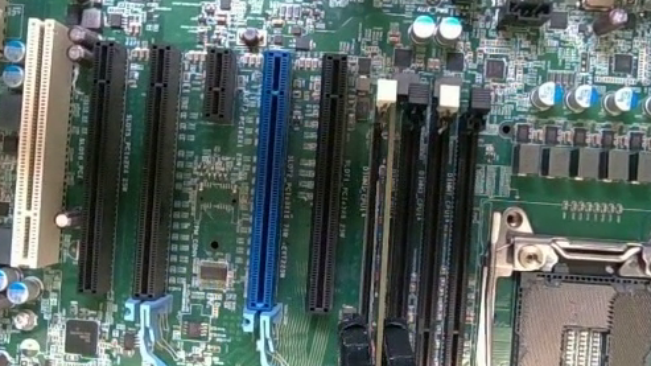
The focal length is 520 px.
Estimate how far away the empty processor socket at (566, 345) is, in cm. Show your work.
True size ≈ 4.9 cm
Opposite edges: (515, 342), (650, 352)
Apparent size = √((650 − 515)² + (352 − 342)²) = 135 px
Distance = focal length × true size / apparent size = 520 × 4.9 / 135 = 18.9 cm
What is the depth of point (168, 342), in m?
0.190
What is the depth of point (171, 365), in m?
0.190
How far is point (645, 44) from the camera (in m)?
0.186
